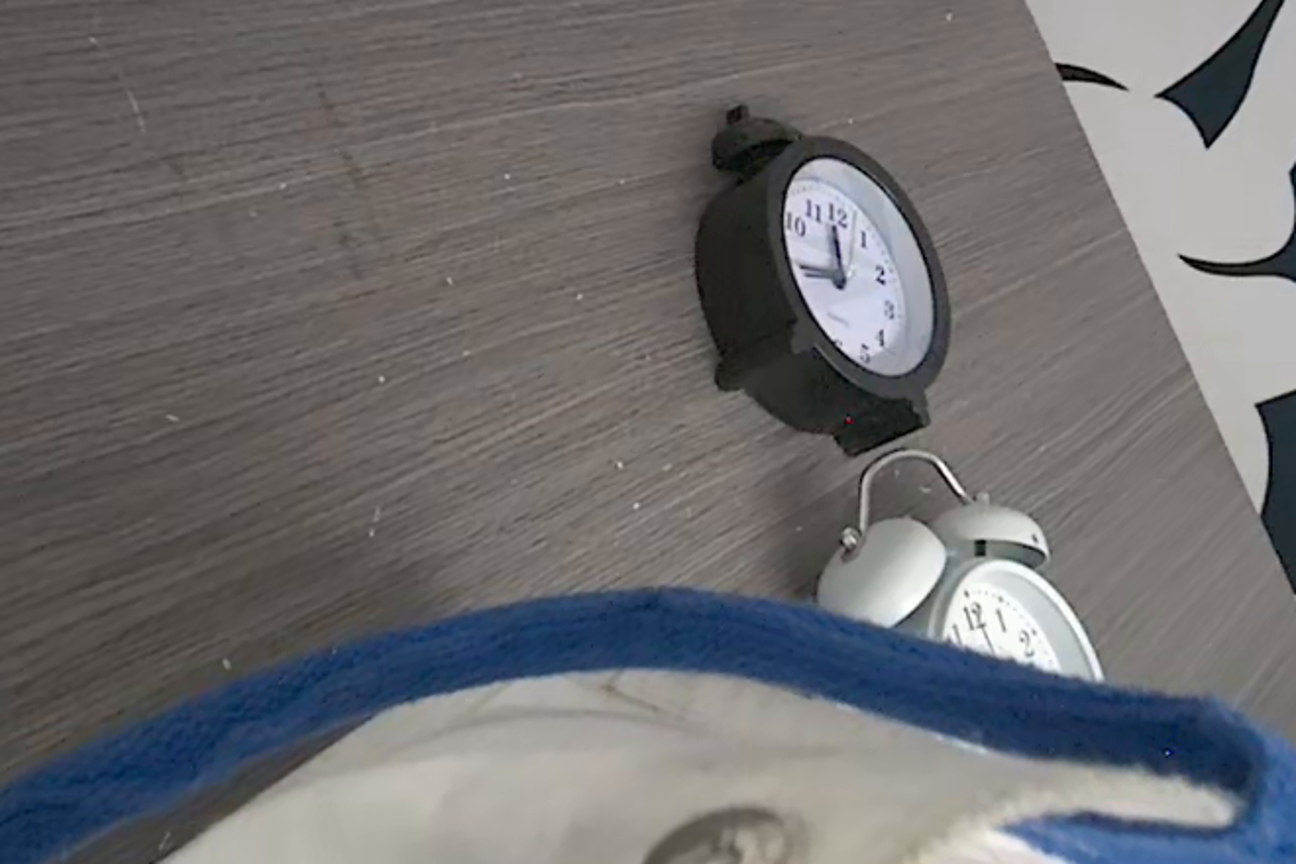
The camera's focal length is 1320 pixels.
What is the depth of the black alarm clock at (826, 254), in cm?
50.7
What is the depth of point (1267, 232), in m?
0.775
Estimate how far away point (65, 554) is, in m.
0.324
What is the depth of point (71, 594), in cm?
32.1
